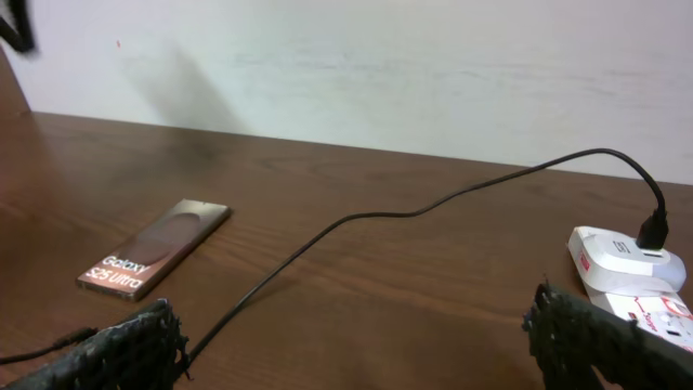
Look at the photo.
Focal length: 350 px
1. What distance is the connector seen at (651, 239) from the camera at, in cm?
29.1
